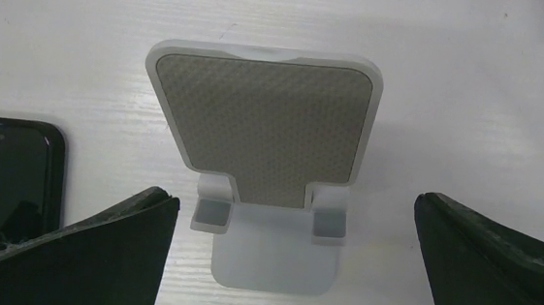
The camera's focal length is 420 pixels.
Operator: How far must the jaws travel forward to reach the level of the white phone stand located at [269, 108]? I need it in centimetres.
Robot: Something like 0.6 centimetres.
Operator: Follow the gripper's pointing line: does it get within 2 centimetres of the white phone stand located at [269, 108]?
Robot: no
